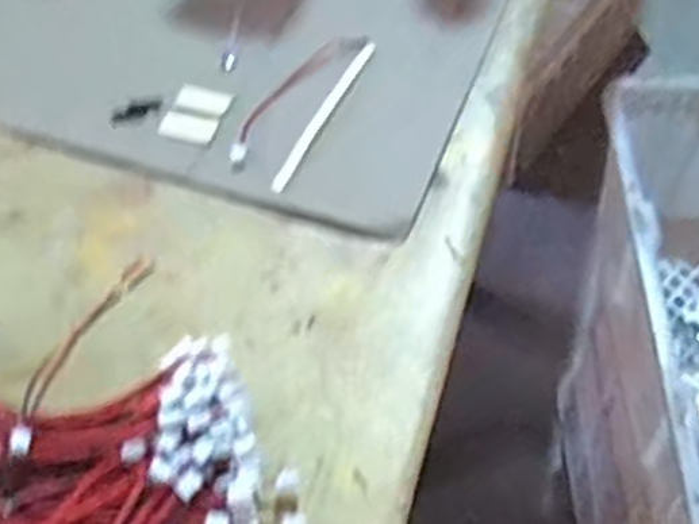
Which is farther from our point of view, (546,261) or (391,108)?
(546,261)

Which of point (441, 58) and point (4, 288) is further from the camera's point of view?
point (441, 58)

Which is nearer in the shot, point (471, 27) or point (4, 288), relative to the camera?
point (4, 288)

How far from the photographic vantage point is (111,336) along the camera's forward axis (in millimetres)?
380

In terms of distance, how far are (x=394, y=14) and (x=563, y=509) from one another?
761 mm

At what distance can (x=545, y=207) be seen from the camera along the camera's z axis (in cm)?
135.3

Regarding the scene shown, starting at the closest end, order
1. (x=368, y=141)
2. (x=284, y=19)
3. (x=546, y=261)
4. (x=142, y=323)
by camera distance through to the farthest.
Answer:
(x=142, y=323) < (x=368, y=141) < (x=284, y=19) < (x=546, y=261)

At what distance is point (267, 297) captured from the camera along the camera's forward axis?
391 millimetres

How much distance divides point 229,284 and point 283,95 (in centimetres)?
10.9

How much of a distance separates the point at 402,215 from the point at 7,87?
21.8 centimetres

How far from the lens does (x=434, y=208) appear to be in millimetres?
410

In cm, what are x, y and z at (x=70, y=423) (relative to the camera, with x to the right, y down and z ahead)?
(-10.6, 6.2, 35.0)

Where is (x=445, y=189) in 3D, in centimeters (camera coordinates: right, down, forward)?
(4.4, -3.3, 41.7)

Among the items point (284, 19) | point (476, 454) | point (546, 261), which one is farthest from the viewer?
point (546, 261)

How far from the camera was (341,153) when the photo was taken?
0.429 m

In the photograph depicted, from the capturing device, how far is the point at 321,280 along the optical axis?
394 mm

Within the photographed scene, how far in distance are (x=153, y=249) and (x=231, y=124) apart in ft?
0.246

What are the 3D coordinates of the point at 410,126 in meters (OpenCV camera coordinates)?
(0.029, -0.065, 0.437)

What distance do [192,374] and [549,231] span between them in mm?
1042

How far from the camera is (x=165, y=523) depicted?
0.327 m

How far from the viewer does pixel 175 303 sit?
39.1cm

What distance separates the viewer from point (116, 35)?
482mm

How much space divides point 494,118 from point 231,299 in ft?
0.516
